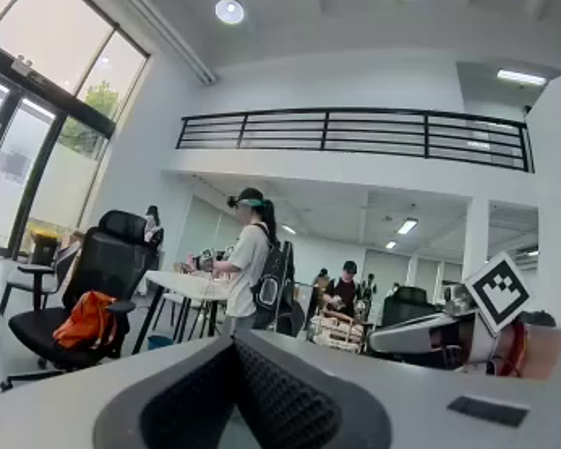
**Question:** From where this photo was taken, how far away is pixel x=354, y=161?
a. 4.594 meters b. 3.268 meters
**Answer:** b

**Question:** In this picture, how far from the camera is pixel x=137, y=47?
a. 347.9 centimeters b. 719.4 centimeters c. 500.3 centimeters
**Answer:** a

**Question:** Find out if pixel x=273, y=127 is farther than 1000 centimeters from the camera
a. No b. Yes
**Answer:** a

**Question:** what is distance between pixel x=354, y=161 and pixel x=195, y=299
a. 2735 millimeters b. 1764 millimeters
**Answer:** a

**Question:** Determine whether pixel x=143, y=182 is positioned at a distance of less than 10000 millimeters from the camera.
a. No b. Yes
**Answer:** b

